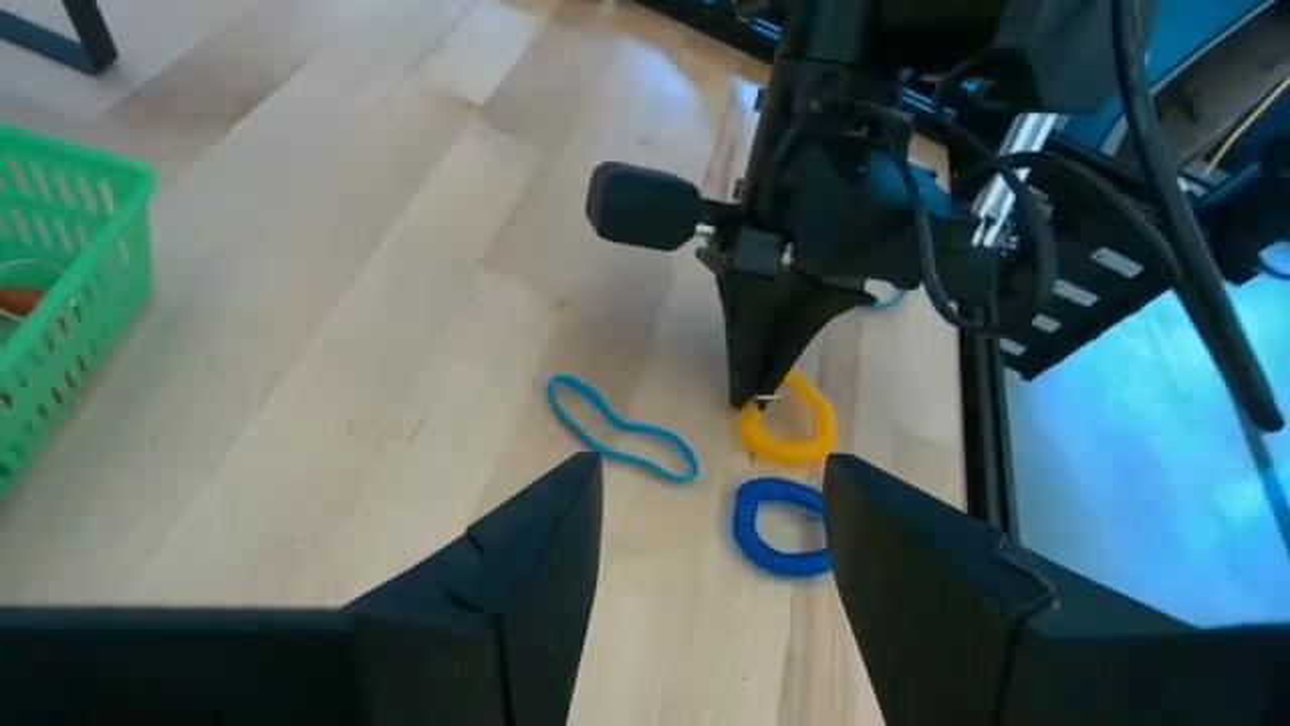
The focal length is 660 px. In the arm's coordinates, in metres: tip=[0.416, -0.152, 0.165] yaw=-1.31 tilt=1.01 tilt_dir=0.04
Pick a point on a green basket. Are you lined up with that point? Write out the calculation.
Green basket: pixel (73, 190)
Where the gripper would land if it went straight down: (525, 675)
Gap right in the picture ≈ -0.191 m
Gap up in the picture ≈ 0.142 m
Picture right, in the arm's axes = (cos(yaw), sin(yaw)) = (cos(-1.31), sin(-1.31)) = (0.258, -0.966)
Picture up, in the arm's axes = (-sin(yaw), cos(yaw)) = (0.966, 0.258)
Move = gap right × picture right + gap up × picture up = -0.191 × (0.258, -0.966) + 0.142 × (0.966, 0.258) = (0.088, 0.221) m
Target = tip + move = (0.416, -0.152) + (0.088, 0.221) = (0.504, 0.069) m
Distance to move = √(0.088² + 0.221²) = 0.238 m
Lined up (within 0.02 m)? 0.238 ≥ 0.02, so no
